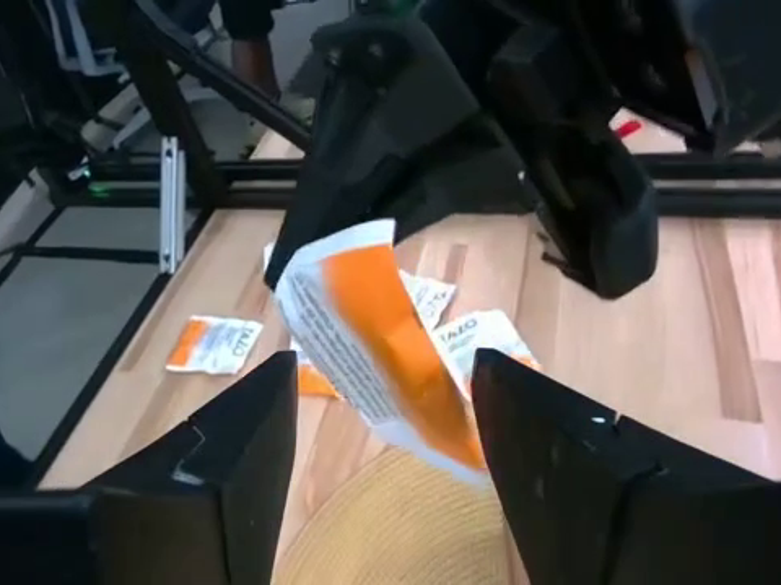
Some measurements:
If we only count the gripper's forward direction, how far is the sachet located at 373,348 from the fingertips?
0.007 m

